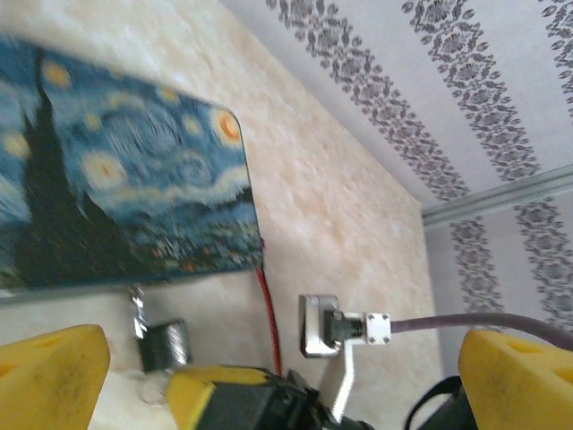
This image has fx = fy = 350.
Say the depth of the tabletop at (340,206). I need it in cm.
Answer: The depth is 52.7 cm.
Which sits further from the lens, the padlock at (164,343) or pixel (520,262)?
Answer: It's pixel (520,262).
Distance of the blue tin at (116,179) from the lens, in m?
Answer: 0.193 m.
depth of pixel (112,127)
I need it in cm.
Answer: Roughly 19.9 cm.
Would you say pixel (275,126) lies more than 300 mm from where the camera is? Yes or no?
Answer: yes
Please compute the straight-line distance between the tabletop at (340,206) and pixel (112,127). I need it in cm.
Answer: approx 37.9 cm
